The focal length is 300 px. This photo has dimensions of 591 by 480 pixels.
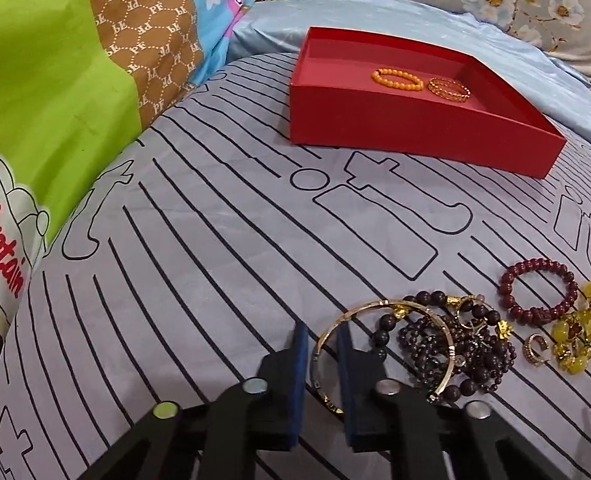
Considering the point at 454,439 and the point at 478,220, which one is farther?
the point at 478,220

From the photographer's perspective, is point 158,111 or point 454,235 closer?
point 454,235

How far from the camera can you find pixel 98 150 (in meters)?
0.198

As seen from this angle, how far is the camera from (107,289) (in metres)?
0.137

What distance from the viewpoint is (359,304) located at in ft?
0.441

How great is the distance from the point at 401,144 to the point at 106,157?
0.785 ft

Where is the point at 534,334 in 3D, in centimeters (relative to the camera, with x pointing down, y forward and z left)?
(5.0, 11.4, -12.7)

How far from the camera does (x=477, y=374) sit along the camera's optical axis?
10.4 centimetres

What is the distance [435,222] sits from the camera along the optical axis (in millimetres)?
166

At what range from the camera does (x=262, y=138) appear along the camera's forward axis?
220 mm

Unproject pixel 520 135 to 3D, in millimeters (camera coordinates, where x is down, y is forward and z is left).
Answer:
(-87, 173, -175)

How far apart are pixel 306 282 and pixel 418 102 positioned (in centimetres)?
14.1

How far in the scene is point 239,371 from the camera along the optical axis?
0.116 metres

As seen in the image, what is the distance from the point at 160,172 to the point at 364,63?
309 mm

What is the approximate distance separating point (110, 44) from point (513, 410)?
16.04 inches

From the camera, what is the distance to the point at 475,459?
0.044 meters

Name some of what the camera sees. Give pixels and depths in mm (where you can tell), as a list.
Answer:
- gold bangle (384,308)
- maroon bead bracelet (540,292)
- colourful cartoon quilt (33,100)
- lilac striped sheet (206,277): 143 mm
- small gold ear cuff (537,348): 113 mm
- orange bead bracelet (397,78)
